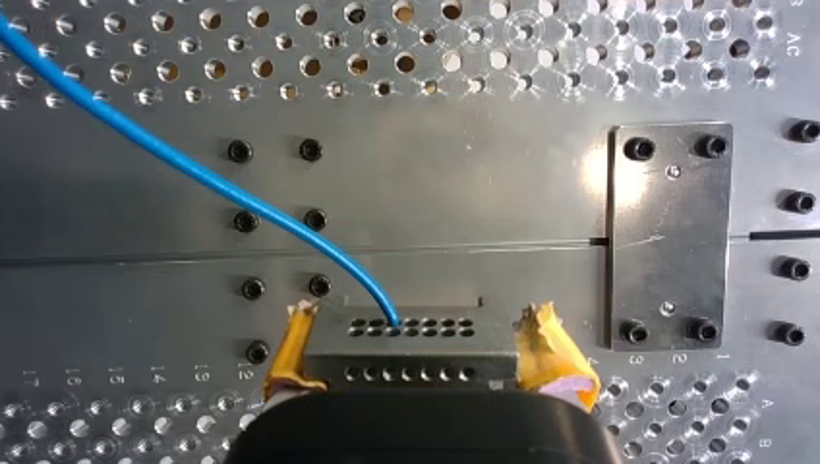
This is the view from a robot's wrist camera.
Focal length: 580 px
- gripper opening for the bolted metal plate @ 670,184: 4.9 cm
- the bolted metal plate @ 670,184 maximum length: 9.8 cm
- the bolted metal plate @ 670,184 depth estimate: 25.0 cm
